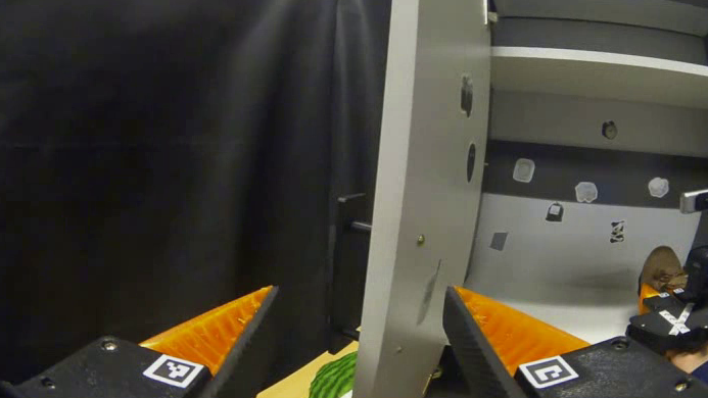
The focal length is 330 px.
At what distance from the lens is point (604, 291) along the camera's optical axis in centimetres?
52.3

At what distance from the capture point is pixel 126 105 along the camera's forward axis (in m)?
0.40

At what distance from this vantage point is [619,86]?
35.9 centimetres

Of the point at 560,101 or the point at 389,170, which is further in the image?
the point at 560,101

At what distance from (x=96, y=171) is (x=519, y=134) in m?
0.75

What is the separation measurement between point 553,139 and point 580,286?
36.3cm

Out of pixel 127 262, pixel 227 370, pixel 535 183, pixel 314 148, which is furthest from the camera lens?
pixel 314 148

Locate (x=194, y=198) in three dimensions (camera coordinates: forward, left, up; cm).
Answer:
(55.3, 29.3, -0.8)

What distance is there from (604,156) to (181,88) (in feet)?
2.60

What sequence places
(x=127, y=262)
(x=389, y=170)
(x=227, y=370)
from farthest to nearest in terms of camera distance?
1. (x=127, y=262)
2. (x=389, y=170)
3. (x=227, y=370)

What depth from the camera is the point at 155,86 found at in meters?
0.44

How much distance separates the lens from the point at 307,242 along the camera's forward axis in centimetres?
83.9

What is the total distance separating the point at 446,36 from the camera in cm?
18.9

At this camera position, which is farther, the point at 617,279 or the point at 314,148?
the point at 314,148

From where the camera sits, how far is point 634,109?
0.43 meters

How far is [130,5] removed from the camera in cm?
33.6

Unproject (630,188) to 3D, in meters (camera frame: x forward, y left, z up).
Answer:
(0.470, -0.536, -0.002)

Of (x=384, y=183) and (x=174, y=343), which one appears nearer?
(x=174, y=343)

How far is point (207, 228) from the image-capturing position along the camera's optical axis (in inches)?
23.14

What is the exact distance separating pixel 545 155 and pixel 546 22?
0.31 metres

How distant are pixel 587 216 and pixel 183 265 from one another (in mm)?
786

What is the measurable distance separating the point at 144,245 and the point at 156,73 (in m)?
0.33

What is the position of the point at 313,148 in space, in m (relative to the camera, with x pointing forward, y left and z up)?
(0.795, 0.102, 0.141)
